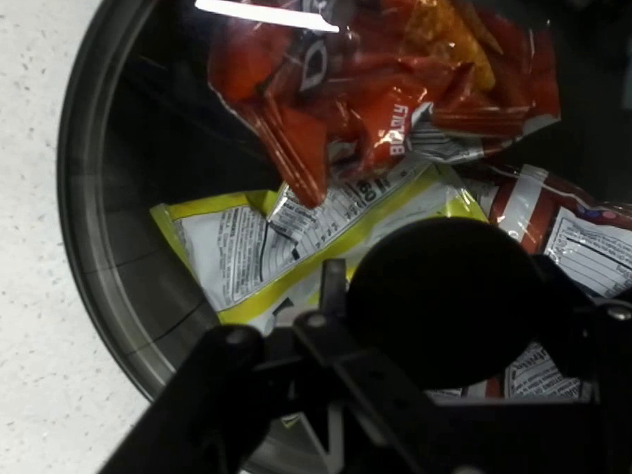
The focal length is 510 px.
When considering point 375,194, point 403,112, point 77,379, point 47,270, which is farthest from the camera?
point 77,379

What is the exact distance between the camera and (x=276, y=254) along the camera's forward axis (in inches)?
8.93

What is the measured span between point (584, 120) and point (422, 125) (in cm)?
10.7

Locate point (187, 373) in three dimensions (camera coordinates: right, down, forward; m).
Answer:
(-0.025, 0.027, 0.103)

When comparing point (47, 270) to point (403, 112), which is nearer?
point (403, 112)

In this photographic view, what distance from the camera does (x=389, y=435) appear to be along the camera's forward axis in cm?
7.8

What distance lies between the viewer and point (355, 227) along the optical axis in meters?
0.223

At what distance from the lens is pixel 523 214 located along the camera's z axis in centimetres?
22.5

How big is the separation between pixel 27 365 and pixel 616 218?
0.321 m

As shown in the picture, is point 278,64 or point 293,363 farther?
point 278,64

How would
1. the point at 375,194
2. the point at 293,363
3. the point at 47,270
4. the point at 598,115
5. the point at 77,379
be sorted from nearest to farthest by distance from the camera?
the point at 293,363
the point at 375,194
the point at 598,115
the point at 47,270
the point at 77,379

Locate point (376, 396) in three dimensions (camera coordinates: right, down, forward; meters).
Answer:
(0.010, 0.027, 0.087)

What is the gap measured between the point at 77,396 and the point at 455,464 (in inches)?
11.58

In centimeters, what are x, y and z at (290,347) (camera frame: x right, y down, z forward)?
(-0.6, 2.5, 11.8)

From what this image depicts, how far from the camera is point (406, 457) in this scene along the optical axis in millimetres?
74

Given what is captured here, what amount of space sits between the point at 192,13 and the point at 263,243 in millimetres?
97

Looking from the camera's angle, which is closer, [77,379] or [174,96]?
[174,96]

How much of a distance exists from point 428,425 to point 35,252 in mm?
264

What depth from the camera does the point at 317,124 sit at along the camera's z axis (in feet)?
0.646

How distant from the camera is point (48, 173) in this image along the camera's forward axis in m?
0.270

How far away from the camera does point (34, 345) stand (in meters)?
0.300

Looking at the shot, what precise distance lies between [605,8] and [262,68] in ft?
0.517

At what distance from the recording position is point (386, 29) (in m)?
0.191
